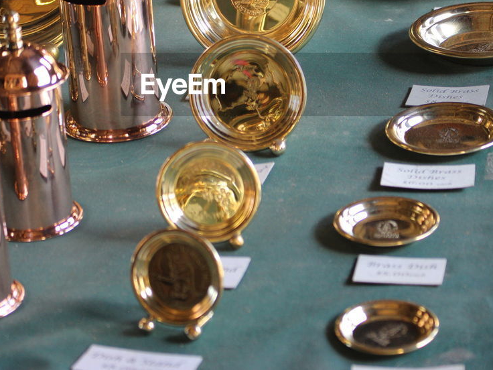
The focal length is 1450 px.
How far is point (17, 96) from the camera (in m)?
0.82
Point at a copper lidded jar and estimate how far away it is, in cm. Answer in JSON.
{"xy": [108, 26], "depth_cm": 94.1}
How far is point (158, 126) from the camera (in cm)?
97.8
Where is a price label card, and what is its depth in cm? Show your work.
Location: (399, 271)
Opposite edges: (354, 269), (445, 272)
Size in the image = sqrt((445 - 354)^2 + (272 - 269)^2) = 91 px
True size: about 5.1 cm
Depth = focal length * true size / size in the image = 1450 * 5.1 / 91 = 81.3 cm
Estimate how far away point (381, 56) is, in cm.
108.7
